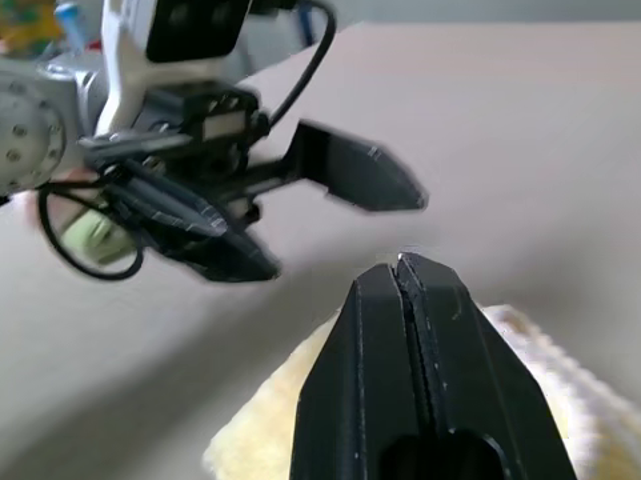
Given 10 cm, is the spot at pixel 388,314 nearer the camera than that? Reply YES or NO.
YES
Depth order question: does the spot at pixel 585,288 come after the spot at pixel 116,328 going away from the camera? Reply YES or NO.
NO
Which one is more in the foreground, the spot at pixel 75,139 or the spot at pixel 241,126?
Depth-wise, of the spot at pixel 75,139 and the spot at pixel 241,126, the nearer is the spot at pixel 241,126.
Note to self: check how much farther the spot at pixel 80,232 is from the camera than the spot at pixel 107,199.
The spot at pixel 80,232 is more remote from the camera than the spot at pixel 107,199 by 22.1 cm.
Determine the distance from the spot at pixel 388,314 to the spot at pixel 107,199.
The actual distance between the spot at pixel 388,314 and the spot at pixel 107,199 is close to 16.9 cm.
How far is the spot at pixel 75,139 located from the spot at pixel 80,232?
The segment joining the spot at pixel 75,139 and the spot at pixel 80,232 has a length of 18.9 cm.
